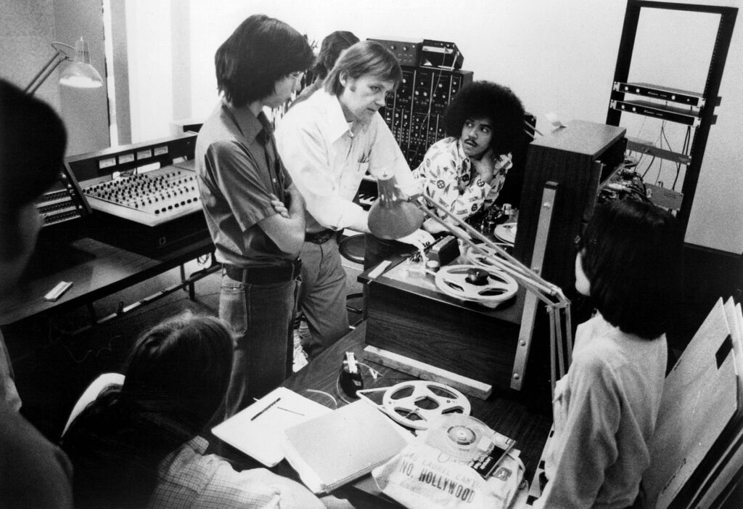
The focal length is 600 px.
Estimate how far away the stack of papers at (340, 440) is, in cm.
127.5
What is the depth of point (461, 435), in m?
1.298
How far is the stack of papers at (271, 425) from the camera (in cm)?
137.5
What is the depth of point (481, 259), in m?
1.743
